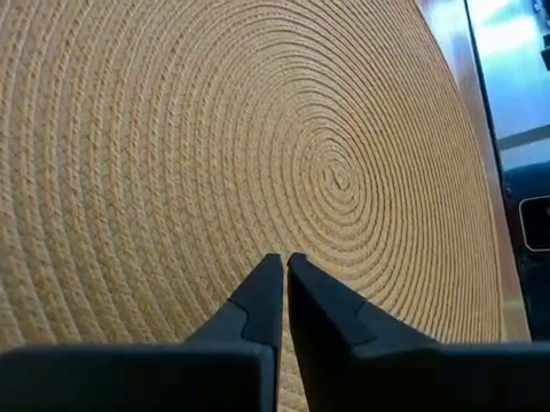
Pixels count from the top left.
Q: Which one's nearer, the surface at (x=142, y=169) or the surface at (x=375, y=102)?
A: surface at (x=142, y=169)
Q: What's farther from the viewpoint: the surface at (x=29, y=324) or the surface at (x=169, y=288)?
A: surface at (x=169, y=288)
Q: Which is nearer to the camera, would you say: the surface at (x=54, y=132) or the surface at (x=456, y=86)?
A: surface at (x=54, y=132)
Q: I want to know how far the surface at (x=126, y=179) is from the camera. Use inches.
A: 4.0
